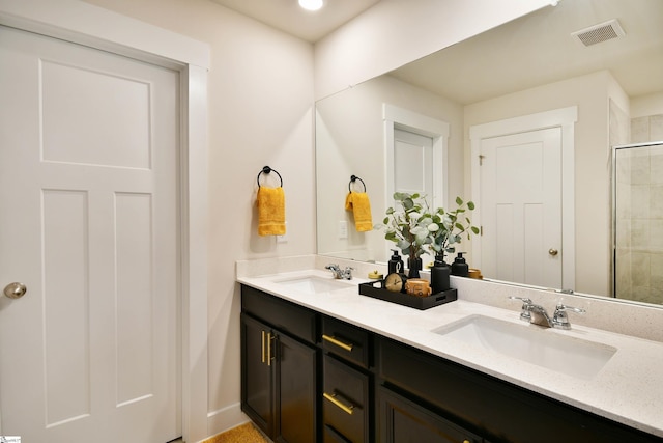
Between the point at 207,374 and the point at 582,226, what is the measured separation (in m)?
1.93

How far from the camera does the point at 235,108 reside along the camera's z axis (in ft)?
6.67

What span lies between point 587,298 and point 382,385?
2.59 feet

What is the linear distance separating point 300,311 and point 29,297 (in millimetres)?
1206

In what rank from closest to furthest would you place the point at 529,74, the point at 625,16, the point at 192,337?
the point at 625,16
the point at 529,74
the point at 192,337

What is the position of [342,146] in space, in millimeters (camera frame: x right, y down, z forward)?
(72, -491, 2258)

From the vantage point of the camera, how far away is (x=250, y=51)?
6.86ft

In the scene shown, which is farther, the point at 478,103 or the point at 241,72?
the point at 241,72

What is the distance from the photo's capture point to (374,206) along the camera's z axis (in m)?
2.09

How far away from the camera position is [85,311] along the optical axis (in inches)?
65.0

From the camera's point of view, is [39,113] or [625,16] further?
[39,113]

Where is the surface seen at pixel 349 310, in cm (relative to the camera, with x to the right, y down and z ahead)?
(7, 35, 136)

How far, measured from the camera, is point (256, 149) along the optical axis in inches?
83.2

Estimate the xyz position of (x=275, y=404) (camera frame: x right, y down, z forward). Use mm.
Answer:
(-281, 908, 1709)

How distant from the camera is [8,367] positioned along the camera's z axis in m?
1.48

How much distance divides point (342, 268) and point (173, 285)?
98cm

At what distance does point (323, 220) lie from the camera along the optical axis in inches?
92.3

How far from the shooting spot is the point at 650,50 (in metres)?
1.11

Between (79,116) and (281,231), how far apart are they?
1.15 metres

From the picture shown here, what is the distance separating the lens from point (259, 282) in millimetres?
1902

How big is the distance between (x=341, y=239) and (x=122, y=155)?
1.31 meters

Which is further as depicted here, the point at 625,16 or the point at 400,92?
the point at 400,92

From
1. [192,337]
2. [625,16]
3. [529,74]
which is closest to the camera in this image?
[625,16]
